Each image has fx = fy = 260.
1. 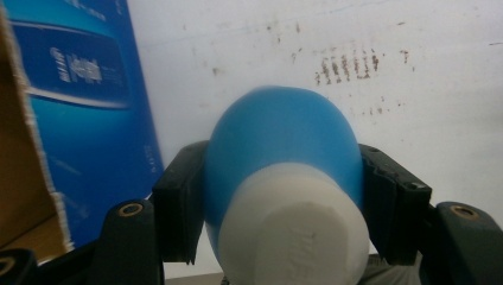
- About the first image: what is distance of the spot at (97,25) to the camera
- Roughly 8.6in from the viewpoint.
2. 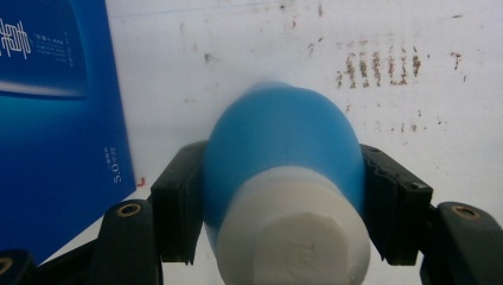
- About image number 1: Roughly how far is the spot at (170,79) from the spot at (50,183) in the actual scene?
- Around 7.1in, point to point.
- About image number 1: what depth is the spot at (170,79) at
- Around 11.7in.
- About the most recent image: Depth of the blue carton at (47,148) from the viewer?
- Somewhere near 6.0in.
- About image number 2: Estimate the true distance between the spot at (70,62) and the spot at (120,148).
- 3.2in or so.
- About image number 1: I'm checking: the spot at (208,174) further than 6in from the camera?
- No.
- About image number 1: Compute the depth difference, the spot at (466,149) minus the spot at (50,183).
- Estimated 6.1in.
